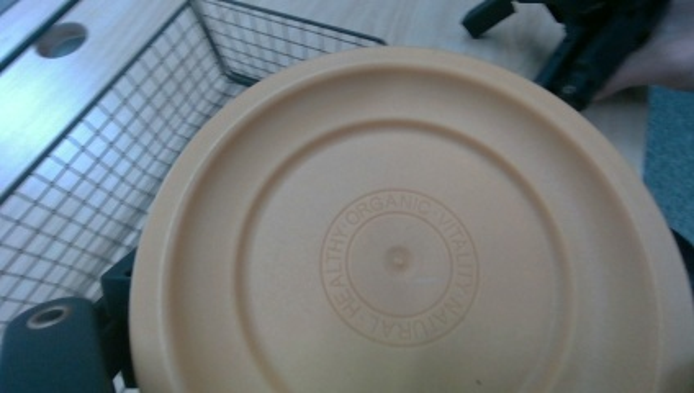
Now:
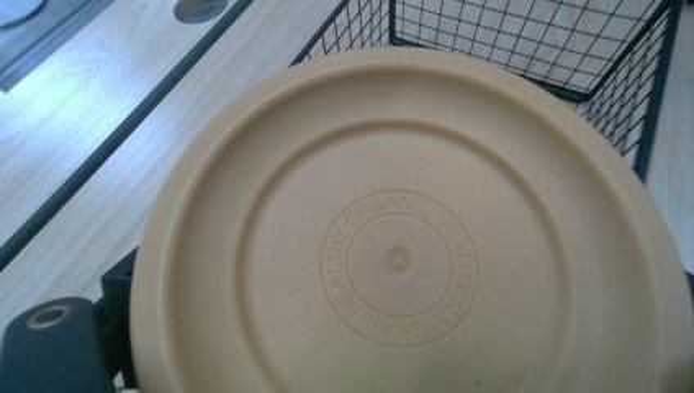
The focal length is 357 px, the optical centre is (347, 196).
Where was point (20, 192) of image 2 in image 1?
out of view
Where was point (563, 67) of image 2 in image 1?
hidden
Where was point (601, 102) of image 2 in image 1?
hidden
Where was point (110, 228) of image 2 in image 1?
out of view
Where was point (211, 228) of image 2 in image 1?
moved
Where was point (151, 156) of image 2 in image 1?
out of view
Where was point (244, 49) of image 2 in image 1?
[96, 84]
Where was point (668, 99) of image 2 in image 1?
hidden
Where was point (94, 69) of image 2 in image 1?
out of view
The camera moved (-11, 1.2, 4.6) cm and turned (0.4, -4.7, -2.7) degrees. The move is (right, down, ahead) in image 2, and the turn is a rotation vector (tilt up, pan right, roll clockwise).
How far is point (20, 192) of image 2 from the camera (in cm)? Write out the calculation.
Same point in image 1: out of view, so can't triangulate
Depth by eye ≈ 24.6 cm
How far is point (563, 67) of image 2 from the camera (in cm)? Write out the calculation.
Same point in image 1: hidden, so can't triangulate
Depth by eye ≈ 25.1 cm
